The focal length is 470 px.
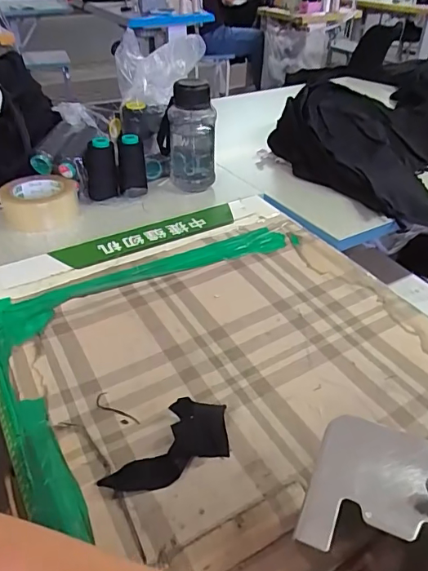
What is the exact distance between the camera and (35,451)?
45.4 cm

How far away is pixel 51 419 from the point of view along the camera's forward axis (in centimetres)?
47.5

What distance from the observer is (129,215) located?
0.852 meters

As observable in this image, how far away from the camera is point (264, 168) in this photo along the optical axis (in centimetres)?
101.4

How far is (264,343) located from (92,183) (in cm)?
46.3

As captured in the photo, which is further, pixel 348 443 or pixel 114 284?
pixel 114 284

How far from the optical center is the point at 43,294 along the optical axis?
0.633m

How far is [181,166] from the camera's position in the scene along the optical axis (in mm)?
931

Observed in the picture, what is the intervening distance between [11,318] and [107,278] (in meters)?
0.135

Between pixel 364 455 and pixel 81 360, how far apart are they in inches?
13.02

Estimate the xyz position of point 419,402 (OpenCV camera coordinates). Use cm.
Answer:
(21.9, 12.5, 49.9)

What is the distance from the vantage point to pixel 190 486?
421mm

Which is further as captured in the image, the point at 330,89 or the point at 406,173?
the point at 330,89

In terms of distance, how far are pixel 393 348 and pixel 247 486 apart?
0.258m

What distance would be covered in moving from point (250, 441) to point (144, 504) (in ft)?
0.377

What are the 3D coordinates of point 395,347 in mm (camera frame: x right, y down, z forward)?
(220, 76, 567)

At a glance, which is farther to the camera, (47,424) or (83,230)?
(83,230)

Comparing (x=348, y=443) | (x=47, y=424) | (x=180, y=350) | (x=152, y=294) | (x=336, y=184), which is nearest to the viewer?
(x=348, y=443)

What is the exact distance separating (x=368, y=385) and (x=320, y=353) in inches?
2.61

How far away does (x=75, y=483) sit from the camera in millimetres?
422

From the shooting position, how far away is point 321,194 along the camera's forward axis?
933 mm

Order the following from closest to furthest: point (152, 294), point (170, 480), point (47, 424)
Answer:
1. point (170, 480)
2. point (47, 424)
3. point (152, 294)

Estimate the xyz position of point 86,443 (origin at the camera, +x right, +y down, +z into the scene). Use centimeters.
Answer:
(-12.3, 15.3, 45.3)
